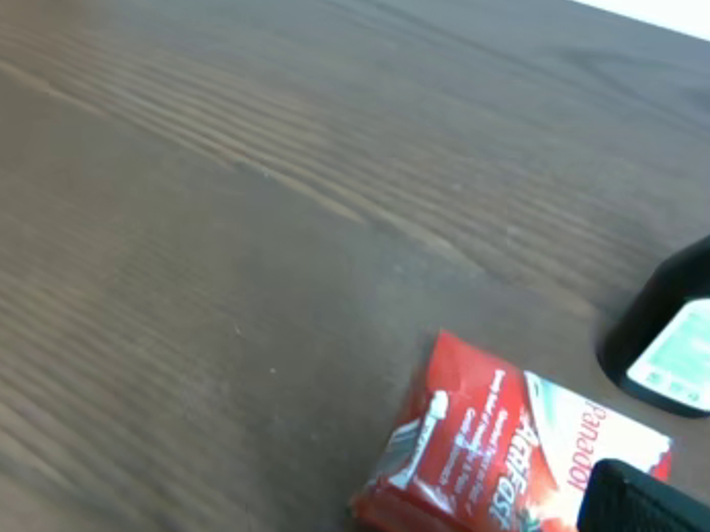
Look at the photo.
Operator: Find which of the surface at (461, 359) and the surface at (324, 89) lies farther from the camera.
Robot: The surface at (324, 89)
Operator: Which one is more in the foreground, the surface at (369, 267) or the surface at (240, 397)?
Robot: The surface at (240, 397)
Operator: The surface at (324, 89) from the surface at (121, 336), distance? No need to be exact.
Robot: 22 centimetres
Operator: So how far away from us is the surface at (121, 336) in this picture? No need to be exact.
Robot: 26 centimetres
Operator: in the picture how much farther away the surface at (389, 250) is than the surface at (301, 340)
No need to be exact.
Robot: 5 centimetres
Operator: Distance, the surface at (461, 359) to the surface at (389, 250)? No need to be exact.
Robot: 9 centimetres
Operator: How far is the surface at (240, 397) from the surface at (301, 340)? No need to be exact.
Robot: 4 centimetres
